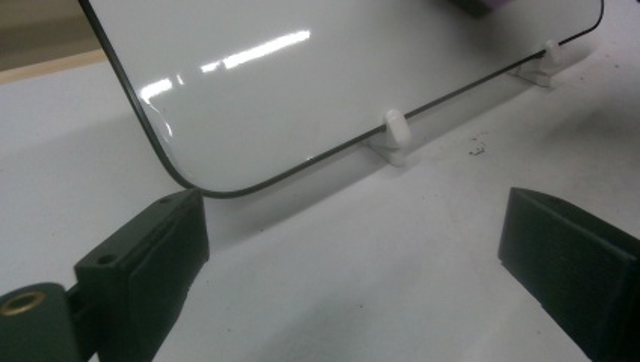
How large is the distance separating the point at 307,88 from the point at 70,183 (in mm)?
161

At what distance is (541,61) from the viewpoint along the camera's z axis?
25.8 centimetres

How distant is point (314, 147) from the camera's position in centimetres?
17.1

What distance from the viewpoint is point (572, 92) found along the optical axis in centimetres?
26.0

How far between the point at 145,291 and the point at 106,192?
0.165m

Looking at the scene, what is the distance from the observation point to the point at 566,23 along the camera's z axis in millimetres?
266

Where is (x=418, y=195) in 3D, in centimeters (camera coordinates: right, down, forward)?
(5.7, 0.9, 18.7)

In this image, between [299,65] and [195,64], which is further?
[299,65]

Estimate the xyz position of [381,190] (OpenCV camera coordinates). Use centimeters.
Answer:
(3.6, 0.6, 19.0)

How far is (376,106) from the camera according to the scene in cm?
18.7

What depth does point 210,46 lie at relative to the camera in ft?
0.493

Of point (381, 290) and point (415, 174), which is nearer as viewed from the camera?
point (381, 290)

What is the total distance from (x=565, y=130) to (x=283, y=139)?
7.90 inches

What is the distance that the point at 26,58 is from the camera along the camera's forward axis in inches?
40.07

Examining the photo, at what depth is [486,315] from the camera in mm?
140

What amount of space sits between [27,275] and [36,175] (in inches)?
3.06

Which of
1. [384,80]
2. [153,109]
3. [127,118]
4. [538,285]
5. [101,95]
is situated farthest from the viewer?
[101,95]
